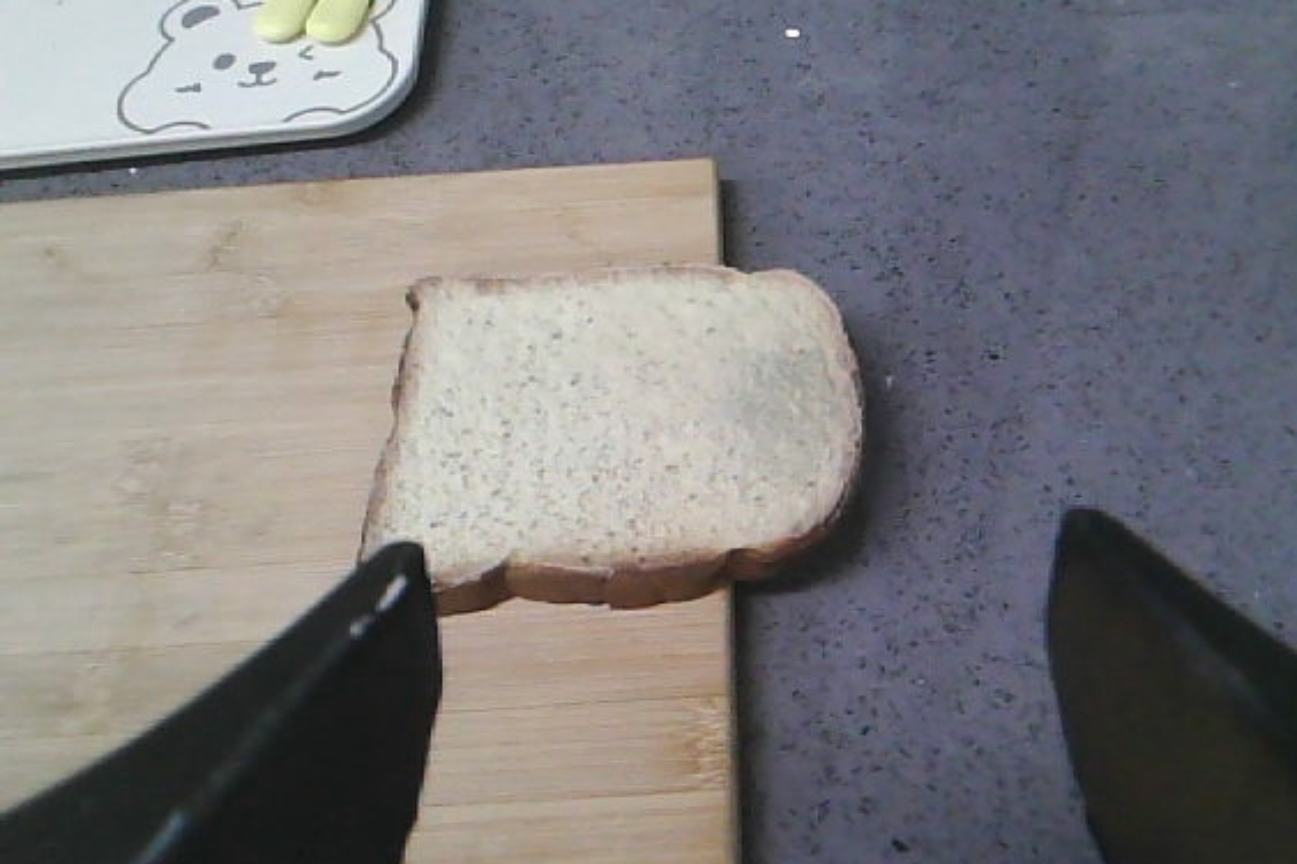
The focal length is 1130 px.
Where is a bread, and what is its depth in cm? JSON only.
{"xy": [616, 436], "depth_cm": 32.4}
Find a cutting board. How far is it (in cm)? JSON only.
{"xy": [201, 339], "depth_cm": 37.6}
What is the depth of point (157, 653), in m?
0.31
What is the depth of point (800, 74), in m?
0.47
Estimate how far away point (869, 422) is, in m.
0.36
